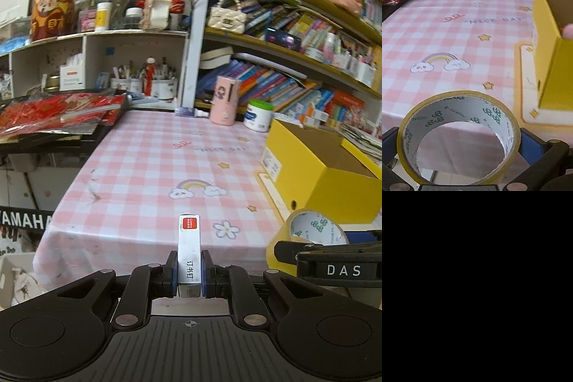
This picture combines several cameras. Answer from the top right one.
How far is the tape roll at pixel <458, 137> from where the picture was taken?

approx. 10.8 in

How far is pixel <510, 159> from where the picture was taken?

approx. 4.4 in

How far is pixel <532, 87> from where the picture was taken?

approx. 12.4 in

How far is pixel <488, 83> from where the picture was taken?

approx. 12.7 in

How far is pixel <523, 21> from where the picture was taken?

approx. 18.6 in

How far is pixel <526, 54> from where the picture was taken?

approx. 14.7 in

